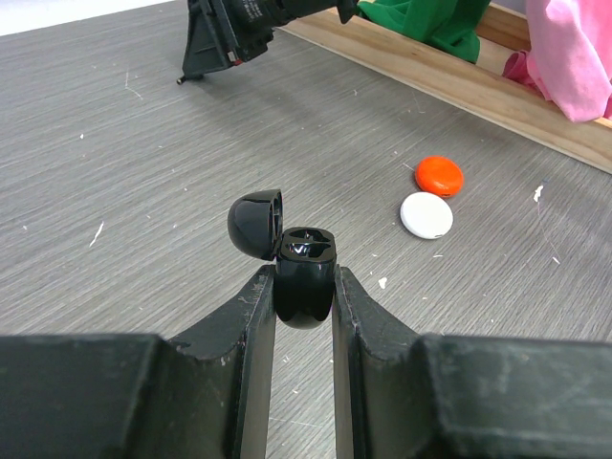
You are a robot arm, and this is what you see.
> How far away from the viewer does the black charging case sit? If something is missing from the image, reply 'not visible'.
approximately 122 millimeters
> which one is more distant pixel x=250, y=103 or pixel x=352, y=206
pixel x=250, y=103
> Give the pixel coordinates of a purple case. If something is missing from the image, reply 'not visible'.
not visible
